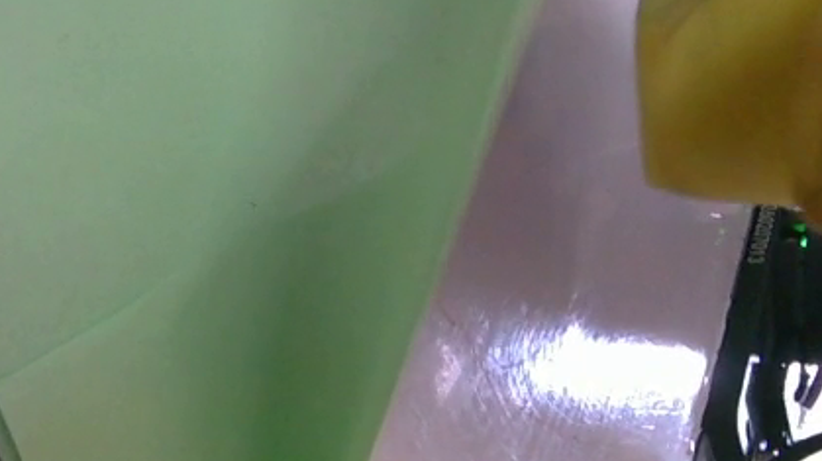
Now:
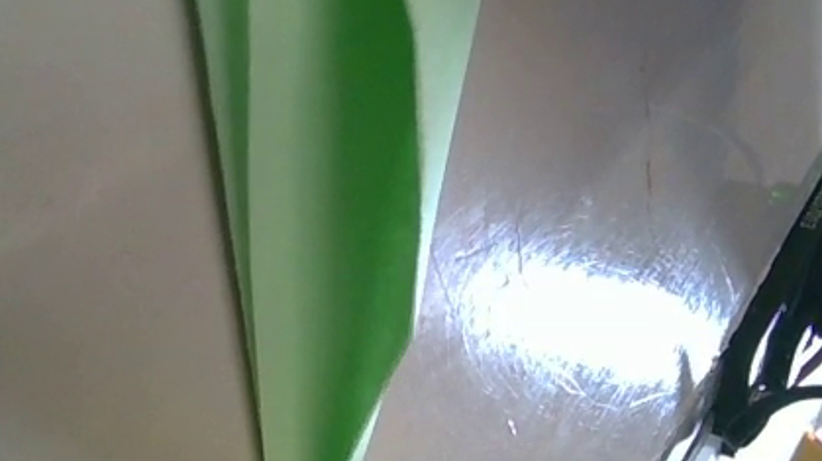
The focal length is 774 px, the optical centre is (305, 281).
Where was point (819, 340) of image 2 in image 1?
[812, 369]
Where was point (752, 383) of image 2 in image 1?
[747, 449]
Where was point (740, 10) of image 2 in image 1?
[547, 155]
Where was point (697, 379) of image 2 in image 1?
out of view
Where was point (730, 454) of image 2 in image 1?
out of view
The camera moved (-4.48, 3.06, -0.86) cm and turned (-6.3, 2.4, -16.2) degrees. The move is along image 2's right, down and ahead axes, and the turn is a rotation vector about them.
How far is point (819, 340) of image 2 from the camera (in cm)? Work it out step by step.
Match in image 1: (812, 369)
Lens distortion: small
Corrected for the turn = (812, 369) rotated by (6.3, -2.4, 16.2) degrees = (729, 411)
Shift in x = 729 - 819 = -90 px
Pixels from centre = 729 - 305 = 424 px
Depth = (focal length · move right - pixels from centre · move ahead) / shift = (774 · (-4.48) - 424 · (-0.86)) / (-90) = (-3467.52 - (-364.64)) / (-90) = -3102.88 / (-90) = 34.5 cm
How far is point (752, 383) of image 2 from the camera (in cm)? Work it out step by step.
Match in image 1: (747, 449)
Lens distortion: small
Corrected for the turn = (747, 449) rotated by (6.3, -2.4, 16.2) degrees = (646, 466)
Shift in x = 646 - 752 = -106 px
Pixels from centre = 646 - 305 = 341 px
Depth = (focal length · move right - pixels from centre · move ahead) / shift = (774 · (-4.48) - 341 · (-0.86)) / (-106) = (-3467.52 - (-293.26)) / (-106) = -3174.26 / (-106) = 29.9 cm
